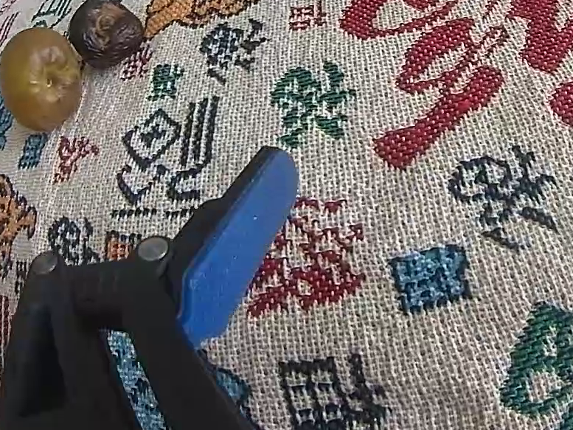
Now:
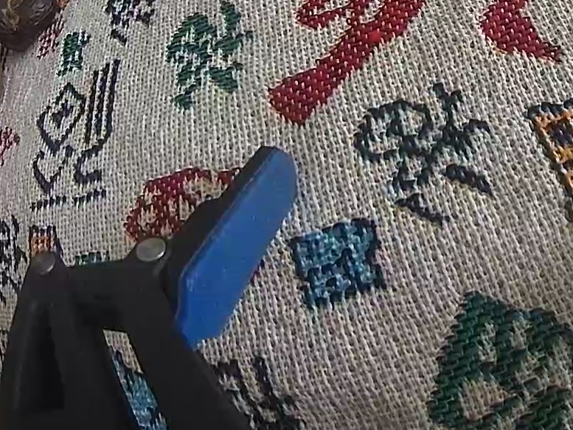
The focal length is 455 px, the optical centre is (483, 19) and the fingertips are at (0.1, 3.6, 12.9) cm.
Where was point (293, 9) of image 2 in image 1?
[392, 76]
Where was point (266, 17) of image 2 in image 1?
[368, 79]
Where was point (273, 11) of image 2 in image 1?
[374, 75]
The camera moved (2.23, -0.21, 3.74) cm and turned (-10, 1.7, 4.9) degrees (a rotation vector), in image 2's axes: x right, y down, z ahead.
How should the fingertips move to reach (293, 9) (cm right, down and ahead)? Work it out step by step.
Same point in image 1: (392, 76)
Lens distortion: too large to triangulate
Depth ≈ 14.2 cm
Right of the camera ≈ -6.3 cm
Down from the camera ≈ -0.3 cm
Offset = (right, down, depth) − fingertips = (-6.3, -0.3, 14.2) − (0.1, 3.6, 12.9) = (-6.4, -3.9, 1.3) cm
Would the fingertips close on that exact spot? no
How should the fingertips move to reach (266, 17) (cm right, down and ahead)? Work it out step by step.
Same point in image 1: (368, 79)
Lens distortion: too large to triangulate
Depth ≈ 14.0 cm
Right of the camera ≈ -7.3 cm
Down from the camera ≈ -0.1 cm
Offset = (right, down, depth) − fingertips = (-7.3, -0.1, 14.0) − (0.1, 3.6, 12.9) = (-7.4, -3.7, 1.1) cm
Would the fingertips close on that exact spot? no
